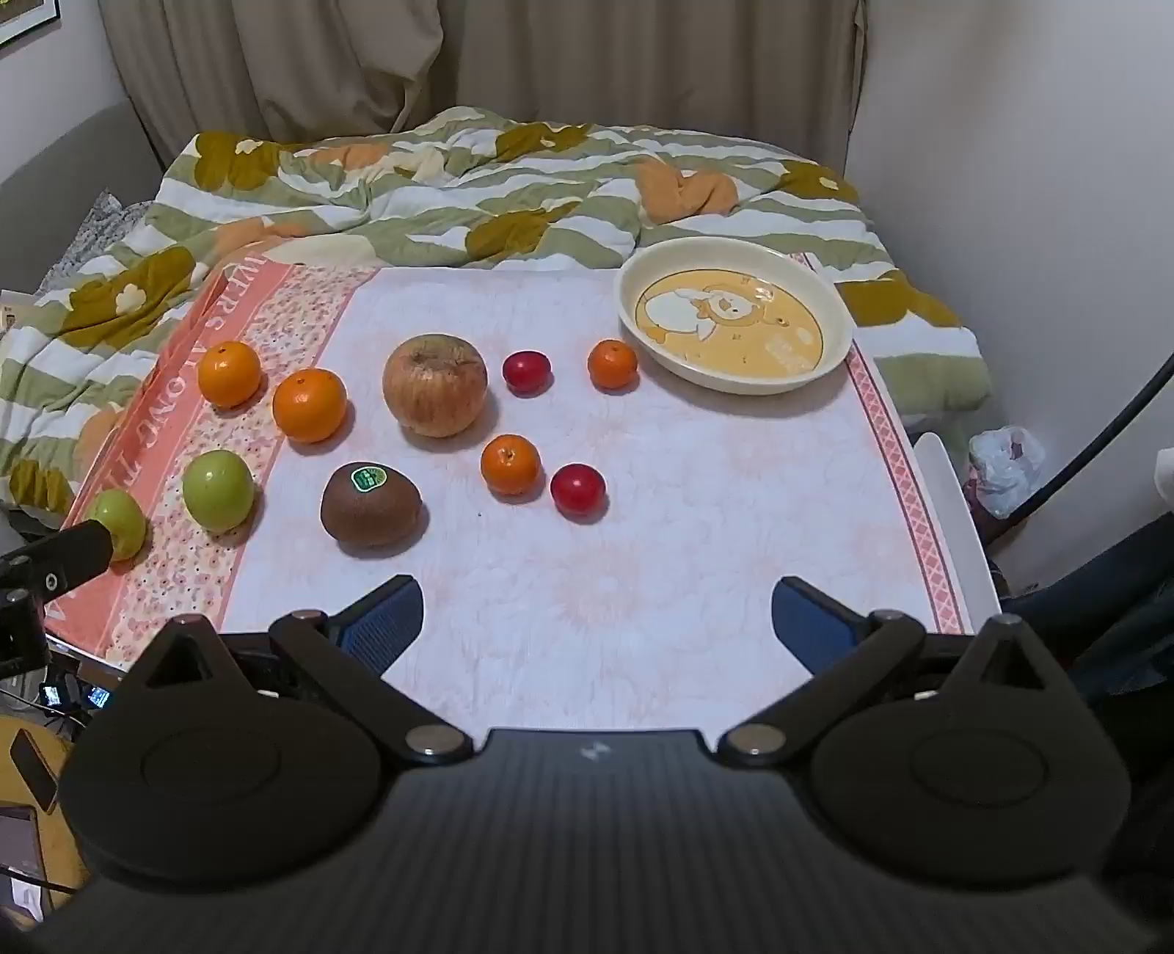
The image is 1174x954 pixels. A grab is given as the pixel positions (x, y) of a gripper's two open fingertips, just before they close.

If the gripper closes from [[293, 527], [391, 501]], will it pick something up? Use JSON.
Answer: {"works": false, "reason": "finger_hits_object"}

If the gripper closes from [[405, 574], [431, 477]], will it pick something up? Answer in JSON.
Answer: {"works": false, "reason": "slips"}

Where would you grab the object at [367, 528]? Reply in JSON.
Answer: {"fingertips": [[319, 550], [431, 484]]}

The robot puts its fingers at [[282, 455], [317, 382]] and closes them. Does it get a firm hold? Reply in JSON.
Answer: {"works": true}

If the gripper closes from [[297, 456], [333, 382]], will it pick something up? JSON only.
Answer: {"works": true}

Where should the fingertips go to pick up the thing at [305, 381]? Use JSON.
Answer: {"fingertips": [[266, 424], [366, 397]]}

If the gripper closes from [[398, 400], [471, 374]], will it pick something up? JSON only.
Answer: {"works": false, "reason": "too_narrow"}

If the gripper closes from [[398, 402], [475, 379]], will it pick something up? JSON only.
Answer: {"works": false, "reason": "too_narrow"}

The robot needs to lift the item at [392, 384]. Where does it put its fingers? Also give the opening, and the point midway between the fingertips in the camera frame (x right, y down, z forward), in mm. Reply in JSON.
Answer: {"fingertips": [[374, 409], [499, 372]], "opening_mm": 90, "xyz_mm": [-106, -41, 361]}

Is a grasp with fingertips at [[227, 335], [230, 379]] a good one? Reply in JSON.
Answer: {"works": false, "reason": "finger_hits_object"}

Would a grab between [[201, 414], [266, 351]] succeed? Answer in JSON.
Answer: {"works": true}

